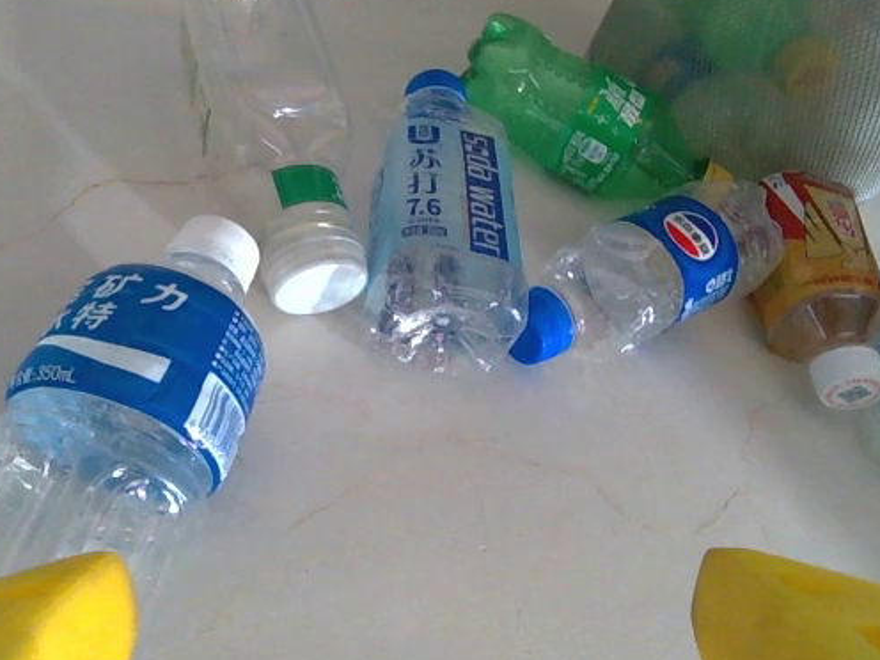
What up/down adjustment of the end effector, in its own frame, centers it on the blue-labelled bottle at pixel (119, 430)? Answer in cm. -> Down 2.7 centimetres
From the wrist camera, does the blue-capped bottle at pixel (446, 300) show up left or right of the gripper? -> Right
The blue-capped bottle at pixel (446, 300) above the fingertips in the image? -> Yes
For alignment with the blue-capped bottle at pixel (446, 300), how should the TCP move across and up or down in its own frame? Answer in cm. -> Right 1.3 centimetres, down 2.7 centimetres
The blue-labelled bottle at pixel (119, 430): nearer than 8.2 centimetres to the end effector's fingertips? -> No
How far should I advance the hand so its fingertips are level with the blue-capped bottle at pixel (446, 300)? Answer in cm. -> Approximately 15.8 centimetres
